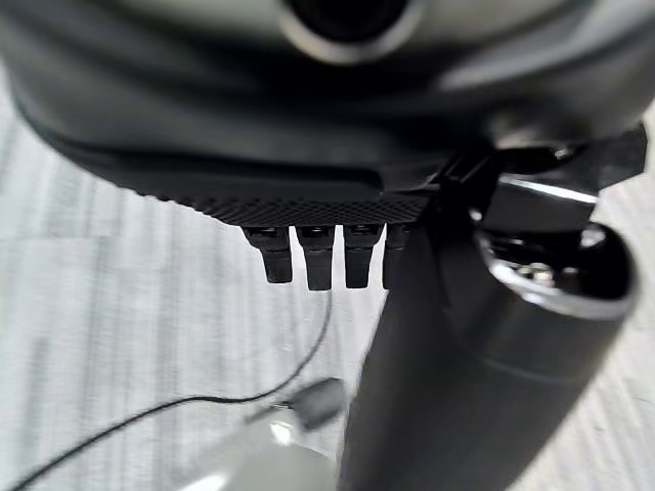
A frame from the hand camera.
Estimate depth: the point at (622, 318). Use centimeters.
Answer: I'd say 5.6cm.
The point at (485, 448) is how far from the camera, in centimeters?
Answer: Depth: 7.2cm.
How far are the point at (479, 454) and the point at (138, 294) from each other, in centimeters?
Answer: Just about 68.8cm.
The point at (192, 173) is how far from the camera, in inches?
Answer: It's 2.5in away.
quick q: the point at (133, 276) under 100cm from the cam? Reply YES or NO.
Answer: YES
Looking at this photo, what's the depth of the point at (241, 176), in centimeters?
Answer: The depth is 6.3cm.
